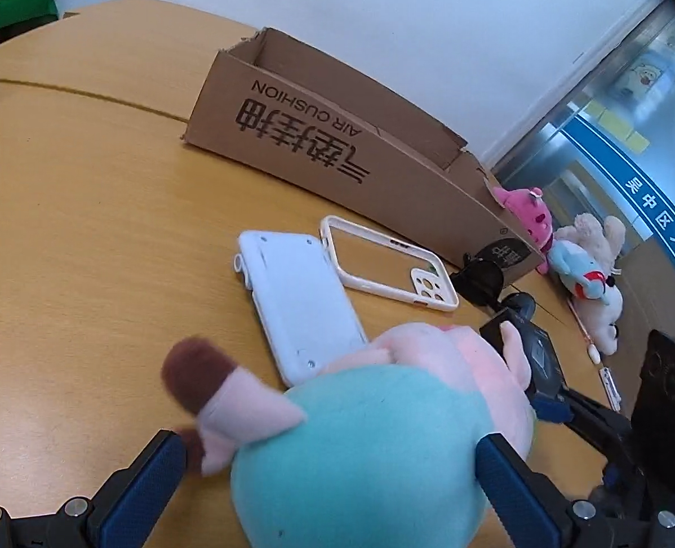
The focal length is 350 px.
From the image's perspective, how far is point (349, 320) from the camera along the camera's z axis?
0.722 ft

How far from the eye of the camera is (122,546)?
5.3 cm

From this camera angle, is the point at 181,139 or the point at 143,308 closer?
the point at 143,308

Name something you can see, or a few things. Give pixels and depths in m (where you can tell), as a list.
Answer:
- plush pig (359,480)
- open cardboard box (327,132): 0.288 m
- wooden table (45,254): 0.162 m
- white phone case (383,261): 0.333 m

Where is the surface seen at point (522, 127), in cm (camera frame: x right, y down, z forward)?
(67.8, -57.3, 108.3)

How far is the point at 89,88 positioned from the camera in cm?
28.3

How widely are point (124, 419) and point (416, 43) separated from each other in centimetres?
114.6

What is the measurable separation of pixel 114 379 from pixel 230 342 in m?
0.074

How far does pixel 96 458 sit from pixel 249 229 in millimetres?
201

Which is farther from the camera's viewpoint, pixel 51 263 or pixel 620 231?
pixel 620 231

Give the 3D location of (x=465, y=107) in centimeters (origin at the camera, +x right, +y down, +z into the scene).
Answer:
(43.6, -59.1, 105.0)

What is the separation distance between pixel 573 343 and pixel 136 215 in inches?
30.36

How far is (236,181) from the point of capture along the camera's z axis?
0.304 metres

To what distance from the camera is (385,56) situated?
919mm

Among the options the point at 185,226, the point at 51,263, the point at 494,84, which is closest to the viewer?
the point at 51,263

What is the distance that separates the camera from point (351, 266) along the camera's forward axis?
302mm

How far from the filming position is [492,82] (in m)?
0.968

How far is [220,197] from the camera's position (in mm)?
280
